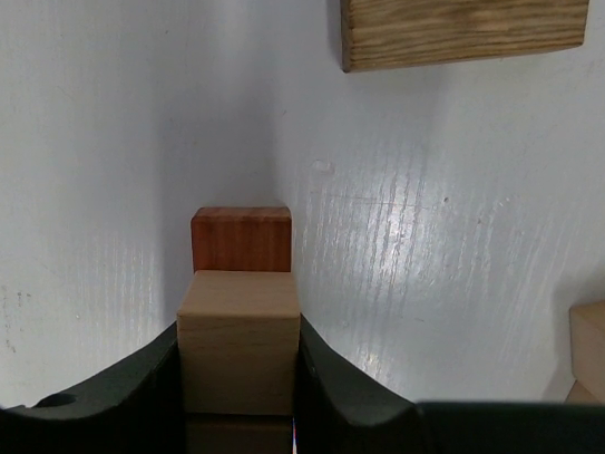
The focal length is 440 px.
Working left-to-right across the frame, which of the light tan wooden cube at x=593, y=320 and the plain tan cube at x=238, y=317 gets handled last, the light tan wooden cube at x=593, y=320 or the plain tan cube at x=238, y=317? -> the light tan wooden cube
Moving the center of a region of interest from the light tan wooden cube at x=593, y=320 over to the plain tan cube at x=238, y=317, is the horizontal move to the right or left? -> left
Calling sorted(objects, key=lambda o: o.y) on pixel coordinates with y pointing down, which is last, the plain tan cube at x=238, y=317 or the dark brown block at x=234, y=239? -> the plain tan cube
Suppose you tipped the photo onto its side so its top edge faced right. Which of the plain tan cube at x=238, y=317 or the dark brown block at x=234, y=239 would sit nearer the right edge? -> the dark brown block
